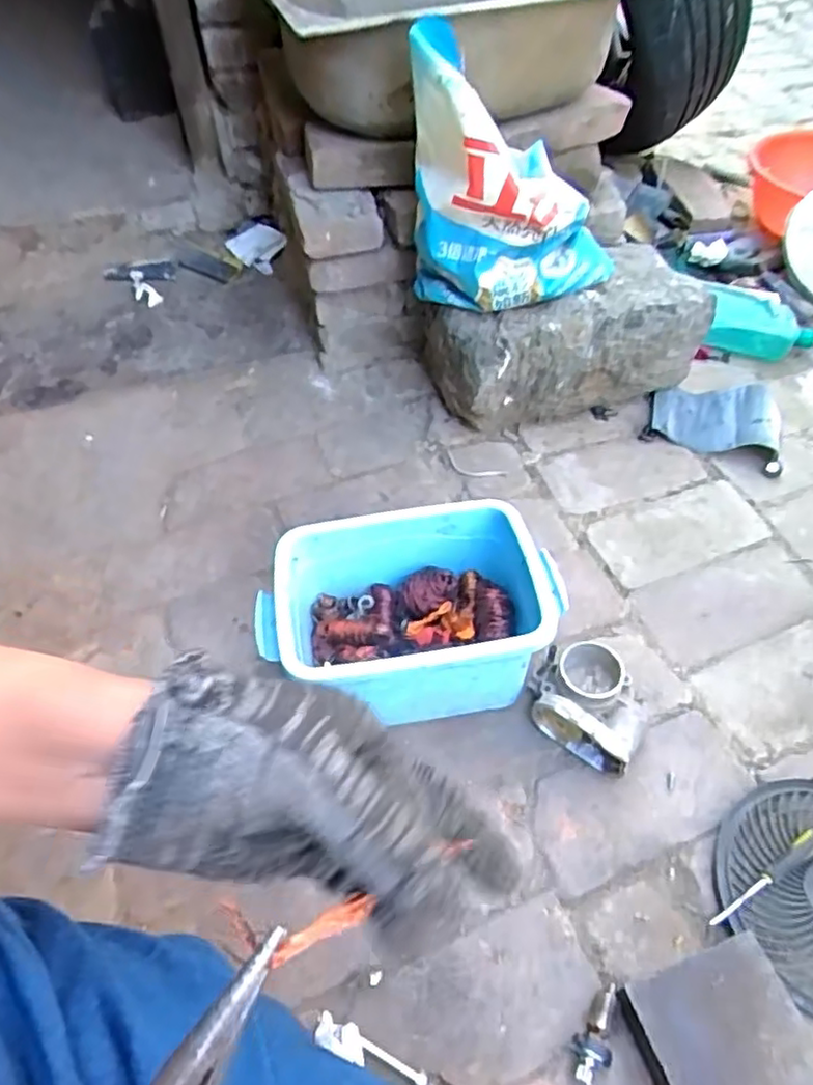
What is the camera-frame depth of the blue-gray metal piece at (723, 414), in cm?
101.7
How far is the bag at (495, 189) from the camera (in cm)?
85.7
